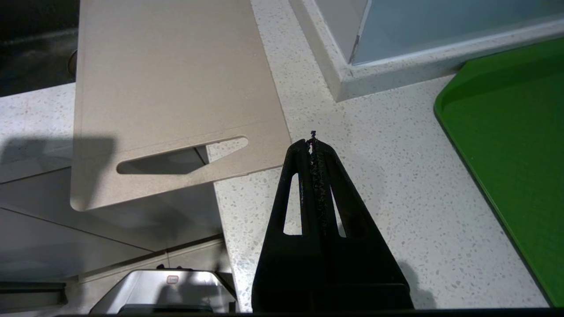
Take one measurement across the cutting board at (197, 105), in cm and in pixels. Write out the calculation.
Real span ~ 24.2 cm
Opposite edges: (74, 105), (281, 105)
Span in the image = 281 - 74 = 207 px
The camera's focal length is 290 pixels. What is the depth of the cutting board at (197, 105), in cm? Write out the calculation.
Depth = focal length * real span / span in the image = 290 * 24.2 / 207 = 33.9 cm
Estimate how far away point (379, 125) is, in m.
0.341
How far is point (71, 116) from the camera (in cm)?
36.2
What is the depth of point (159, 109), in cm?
32.9
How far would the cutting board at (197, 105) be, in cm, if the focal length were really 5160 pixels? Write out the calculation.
Depth = focal length * real span / span in the image = 5160 * 24.2 / 207 = 603.2 cm
